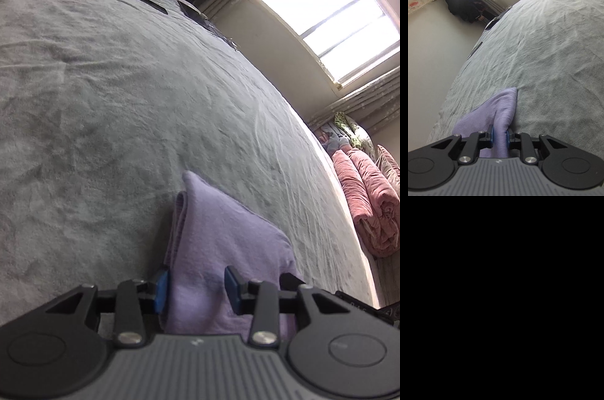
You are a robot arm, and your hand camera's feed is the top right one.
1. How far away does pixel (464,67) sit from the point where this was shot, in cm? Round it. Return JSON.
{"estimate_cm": 85}
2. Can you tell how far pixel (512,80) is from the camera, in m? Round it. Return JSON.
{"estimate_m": 0.22}
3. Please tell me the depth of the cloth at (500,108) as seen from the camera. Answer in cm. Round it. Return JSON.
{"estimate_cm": 16}
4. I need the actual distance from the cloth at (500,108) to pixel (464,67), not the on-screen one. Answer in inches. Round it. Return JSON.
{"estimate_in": 32}
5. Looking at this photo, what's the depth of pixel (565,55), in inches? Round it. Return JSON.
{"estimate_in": 6}
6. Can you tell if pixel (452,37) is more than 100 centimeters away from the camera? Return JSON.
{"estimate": true}
